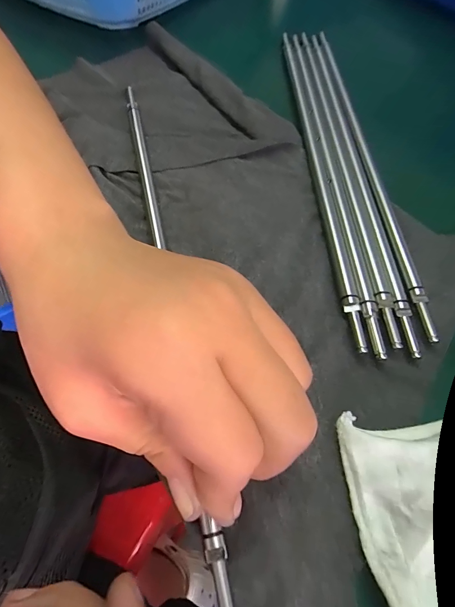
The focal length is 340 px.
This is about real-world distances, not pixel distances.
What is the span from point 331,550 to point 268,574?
2.3 cm

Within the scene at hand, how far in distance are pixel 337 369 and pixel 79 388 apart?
0.338 ft

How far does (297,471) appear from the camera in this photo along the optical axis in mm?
126

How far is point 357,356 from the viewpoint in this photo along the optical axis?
0.494ft

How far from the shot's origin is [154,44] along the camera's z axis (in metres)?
0.254

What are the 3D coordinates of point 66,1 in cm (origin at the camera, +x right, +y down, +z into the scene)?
(-12.5, -23.4, 26.3)

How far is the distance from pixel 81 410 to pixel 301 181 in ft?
0.546

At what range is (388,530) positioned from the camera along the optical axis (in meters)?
0.113

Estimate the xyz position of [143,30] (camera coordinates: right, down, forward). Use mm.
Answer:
(-65, -211, 262)

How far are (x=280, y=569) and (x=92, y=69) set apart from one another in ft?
0.994

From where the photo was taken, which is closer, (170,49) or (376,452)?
(376,452)

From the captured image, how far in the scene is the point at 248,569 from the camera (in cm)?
11.1

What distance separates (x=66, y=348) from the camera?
100 mm

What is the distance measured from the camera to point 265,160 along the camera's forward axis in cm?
20.4

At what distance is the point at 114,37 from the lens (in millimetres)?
276

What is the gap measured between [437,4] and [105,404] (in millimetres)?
425

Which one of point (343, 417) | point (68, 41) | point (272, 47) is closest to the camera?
point (343, 417)

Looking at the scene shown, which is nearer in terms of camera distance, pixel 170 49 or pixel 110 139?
pixel 110 139

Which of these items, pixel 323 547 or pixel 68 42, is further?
pixel 68 42

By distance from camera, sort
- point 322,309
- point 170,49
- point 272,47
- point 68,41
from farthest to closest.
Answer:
point 272,47, point 68,41, point 170,49, point 322,309

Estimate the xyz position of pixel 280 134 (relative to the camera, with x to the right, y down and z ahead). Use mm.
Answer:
(33, -104, 209)

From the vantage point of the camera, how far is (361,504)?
119 mm

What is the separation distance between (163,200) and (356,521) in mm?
172
